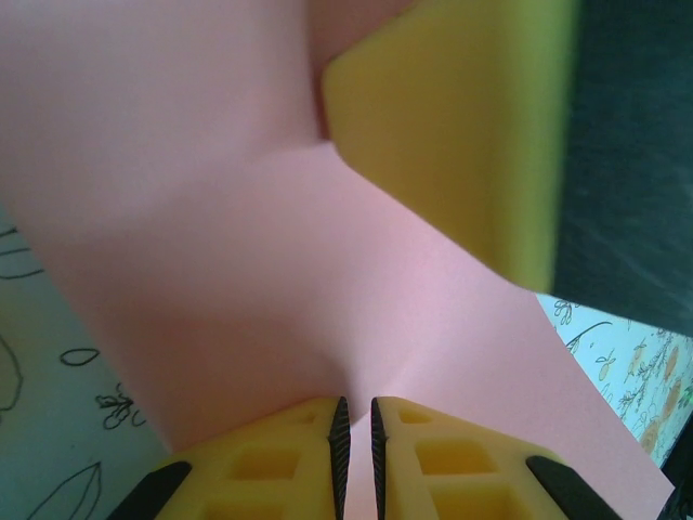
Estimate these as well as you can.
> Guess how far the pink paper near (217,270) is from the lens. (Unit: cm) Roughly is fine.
It's roughly 7 cm from the lens.
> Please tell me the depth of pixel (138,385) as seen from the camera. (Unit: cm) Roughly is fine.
About 7 cm.
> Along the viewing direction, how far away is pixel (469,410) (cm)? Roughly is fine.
It's roughly 13 cm from the lens.
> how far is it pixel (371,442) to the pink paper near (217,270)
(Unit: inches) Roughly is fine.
I'd say 2 in.
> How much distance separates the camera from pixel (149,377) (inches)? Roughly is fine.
Roughly 3 in from the viewpoint.
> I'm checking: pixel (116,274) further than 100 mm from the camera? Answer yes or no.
no
